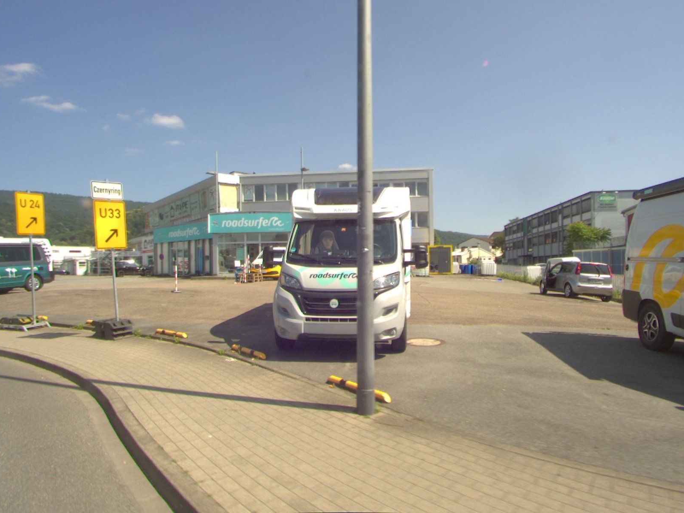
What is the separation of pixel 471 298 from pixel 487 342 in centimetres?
883

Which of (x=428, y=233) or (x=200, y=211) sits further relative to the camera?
(x=200, y=211)

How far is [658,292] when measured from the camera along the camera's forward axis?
6509mm

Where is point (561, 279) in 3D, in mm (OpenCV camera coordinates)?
(9410, 956, 17969)

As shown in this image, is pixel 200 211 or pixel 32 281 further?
pixel 200 211

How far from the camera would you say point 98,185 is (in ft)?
26.3

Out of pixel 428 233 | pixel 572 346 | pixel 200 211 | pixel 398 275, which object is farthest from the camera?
pixel 200 211

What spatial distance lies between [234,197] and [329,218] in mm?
43329

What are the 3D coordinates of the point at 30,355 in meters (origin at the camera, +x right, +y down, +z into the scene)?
(-5.05, 1.55, 6.81)

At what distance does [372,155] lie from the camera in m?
3.88

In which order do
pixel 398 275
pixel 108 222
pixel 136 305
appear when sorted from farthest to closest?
pixel 136 305 > pixel 108 222 > pixel 398 275

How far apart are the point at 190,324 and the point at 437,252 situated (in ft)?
126

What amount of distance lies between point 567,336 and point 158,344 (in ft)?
24.5

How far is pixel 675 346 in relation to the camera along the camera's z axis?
6296 mm

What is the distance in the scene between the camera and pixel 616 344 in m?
7.05

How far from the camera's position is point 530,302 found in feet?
47.8

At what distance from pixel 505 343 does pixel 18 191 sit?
10.6m

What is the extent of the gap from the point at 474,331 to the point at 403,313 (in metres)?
2.77

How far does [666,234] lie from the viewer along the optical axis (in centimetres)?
642

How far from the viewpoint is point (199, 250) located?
34.6 meters

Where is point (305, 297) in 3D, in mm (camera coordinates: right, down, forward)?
(-504, 552, 5884)

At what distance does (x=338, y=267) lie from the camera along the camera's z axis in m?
6.27

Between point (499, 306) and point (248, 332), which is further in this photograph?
point (499, 306)
